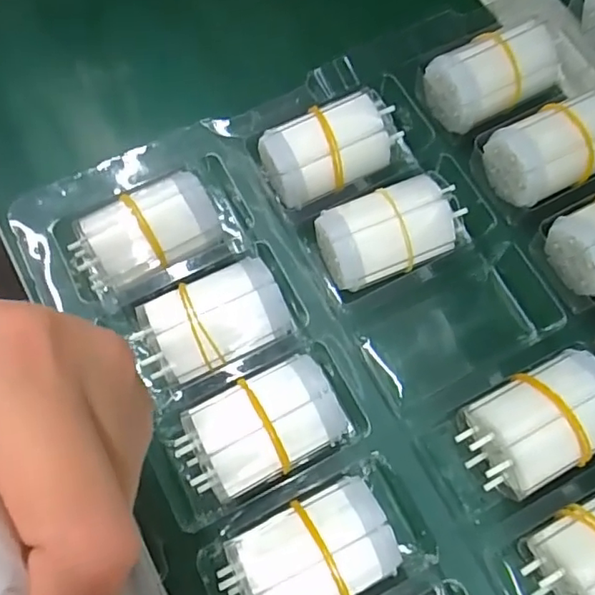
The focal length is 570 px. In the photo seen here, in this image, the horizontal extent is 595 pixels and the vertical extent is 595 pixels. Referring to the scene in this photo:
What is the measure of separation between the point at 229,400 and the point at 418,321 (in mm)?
99

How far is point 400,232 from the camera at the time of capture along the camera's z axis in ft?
0.823

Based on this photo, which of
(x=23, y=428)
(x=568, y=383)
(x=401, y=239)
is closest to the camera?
(x=23, y=428)

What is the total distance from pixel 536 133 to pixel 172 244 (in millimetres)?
174

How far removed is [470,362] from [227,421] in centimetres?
11.7

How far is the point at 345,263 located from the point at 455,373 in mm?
74

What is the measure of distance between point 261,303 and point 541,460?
125 mm

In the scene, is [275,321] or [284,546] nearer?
[284,546]

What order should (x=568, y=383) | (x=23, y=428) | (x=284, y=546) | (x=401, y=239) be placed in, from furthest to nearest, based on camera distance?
(x=401, y=239)
(x=568, y=383)
(x=284, y=546)
(x=23, y=428)

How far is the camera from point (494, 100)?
0.281m

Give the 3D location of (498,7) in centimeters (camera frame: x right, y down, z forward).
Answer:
(11.2, -16.1, 31.5)

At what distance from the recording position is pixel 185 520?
220mm

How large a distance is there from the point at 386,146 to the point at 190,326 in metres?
0.127

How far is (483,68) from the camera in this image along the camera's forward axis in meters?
0.278

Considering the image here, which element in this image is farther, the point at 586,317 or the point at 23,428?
the point at 586,317

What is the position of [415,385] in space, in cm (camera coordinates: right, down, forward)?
(5.5, 4.1, 26.5)

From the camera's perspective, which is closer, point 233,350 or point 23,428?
point 23,428

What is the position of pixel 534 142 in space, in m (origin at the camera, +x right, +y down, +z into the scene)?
(0.108, -0.071, 0.260)

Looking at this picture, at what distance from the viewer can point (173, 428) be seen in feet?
0.761

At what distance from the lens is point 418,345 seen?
269 millimetres

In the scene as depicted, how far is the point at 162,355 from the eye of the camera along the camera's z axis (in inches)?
9.07

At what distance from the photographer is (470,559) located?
0.239 m

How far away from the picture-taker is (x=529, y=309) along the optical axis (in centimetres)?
28.0
